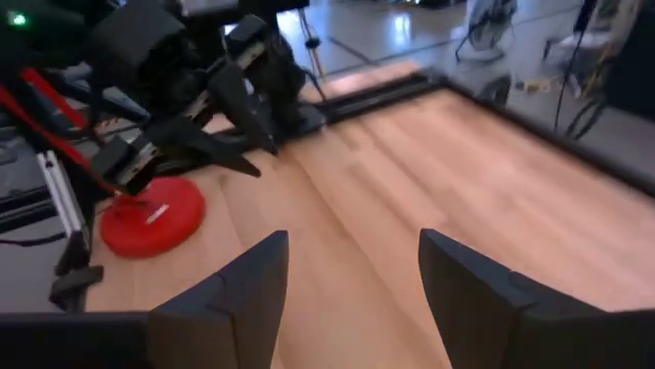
Along the viewing direction, how far away is the spot at (x=557, y=137)? (Unit: centimetres)
approx. 55.1 centimeters
Please report the distance between the lens and the spot at (x=479, y=260). (Unit: centimetres)
approx. 8.2 centimeters
Which lies at the greater depth: the spot at (x=166, y=224) or the spot at (x=396, y=17)?
the spot at (x=396, y=17)
please estimate depth for the spot at (x=100, y=259)
(Unit: centimetres)
approx. 45.4 centimeters
depth of the spot at (x=389, y=187)
(Unit: centimetres)
approx. 51.4 centimeters
is the camera less than 10 centimeters away from the spot at (x=84, y=54)
Reply YES or NO.
NO
